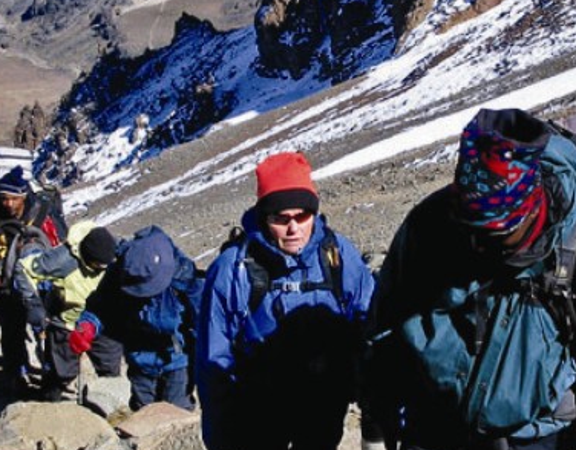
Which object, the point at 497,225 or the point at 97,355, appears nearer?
the point at 497,225

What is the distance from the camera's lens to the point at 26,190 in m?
7.41

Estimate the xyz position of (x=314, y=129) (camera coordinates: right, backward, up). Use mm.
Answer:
(1002, -40185, 3581)

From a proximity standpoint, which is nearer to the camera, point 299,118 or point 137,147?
point 299,118

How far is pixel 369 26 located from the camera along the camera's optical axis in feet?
173

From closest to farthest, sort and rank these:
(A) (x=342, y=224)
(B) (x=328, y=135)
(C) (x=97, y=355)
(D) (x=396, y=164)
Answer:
(C) (x=97, y=355), (A) (x=342, y=224), (D) (x=396, y=164), (B) (x=328, y=135)

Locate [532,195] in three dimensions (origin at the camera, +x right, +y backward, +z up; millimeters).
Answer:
(755, -3303, 92)

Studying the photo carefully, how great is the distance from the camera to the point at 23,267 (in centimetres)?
717

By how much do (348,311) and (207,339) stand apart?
0.59 metres

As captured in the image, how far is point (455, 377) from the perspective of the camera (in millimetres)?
3660

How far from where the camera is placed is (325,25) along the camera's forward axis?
5798cm

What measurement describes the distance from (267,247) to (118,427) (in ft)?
8.94

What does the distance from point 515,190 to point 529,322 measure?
1.66 ft

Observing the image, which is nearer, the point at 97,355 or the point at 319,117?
the point at 97,355

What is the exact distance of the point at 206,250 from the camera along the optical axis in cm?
2499

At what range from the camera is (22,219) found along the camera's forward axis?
737 centimetres

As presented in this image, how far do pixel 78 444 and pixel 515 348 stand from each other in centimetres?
401

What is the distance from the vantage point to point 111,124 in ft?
221

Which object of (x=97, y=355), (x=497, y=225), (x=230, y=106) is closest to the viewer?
(x=497, y=225)

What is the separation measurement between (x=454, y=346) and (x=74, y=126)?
6743 centimetres

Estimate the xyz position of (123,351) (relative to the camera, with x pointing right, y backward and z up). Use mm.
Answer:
(-1060, -7110, -810)

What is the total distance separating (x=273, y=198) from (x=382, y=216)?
15.7 meters

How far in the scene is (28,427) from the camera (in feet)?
23.1
